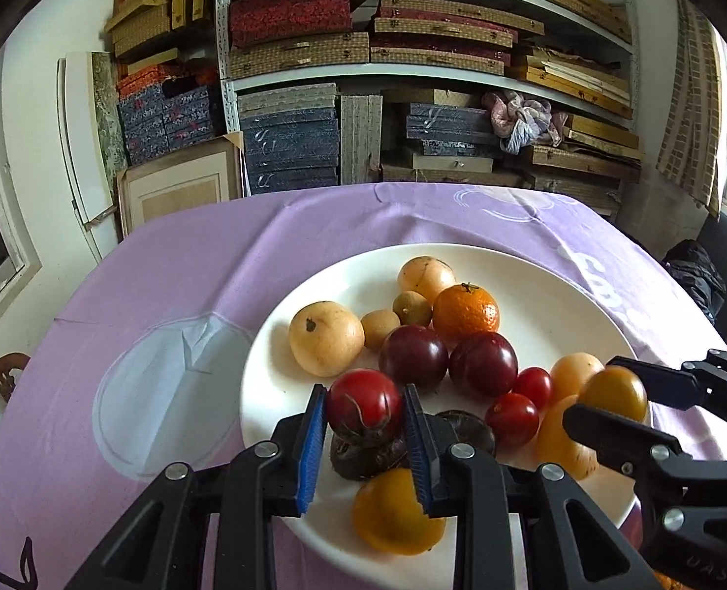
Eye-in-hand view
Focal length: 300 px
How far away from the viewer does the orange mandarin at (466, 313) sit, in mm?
From the lens, the orange mandarin at (466, 313) is about 180mm away.
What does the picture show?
Black gripper jaws hold a small red tomato-like fruit over a white plate of assorted fruit on a purple cloth.
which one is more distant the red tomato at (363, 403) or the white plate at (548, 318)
Measured from the camera, the farther of the red tomato at (363, 403) and the white plate at (548, 318) is the white plate.
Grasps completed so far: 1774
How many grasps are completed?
1774 grasps
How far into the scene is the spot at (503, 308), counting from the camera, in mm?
Along the camera's viewing axis, the spot at (503, 308) is 232mm out.
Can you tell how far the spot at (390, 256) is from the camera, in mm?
The depth at the spot at (390, 256) is 254mm.
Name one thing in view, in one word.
Plate
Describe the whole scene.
A white plate of round fruit in red, orange, yellow and dark colours sits on a table covered with a purple cloth. Black gripper jaws reach in from the bottom and hold a red fruit, and another black gripper on the right holds an orange-yellow one. Behind the table, shelves are stacked with boxes and cases, and a picture frame leans beside them.
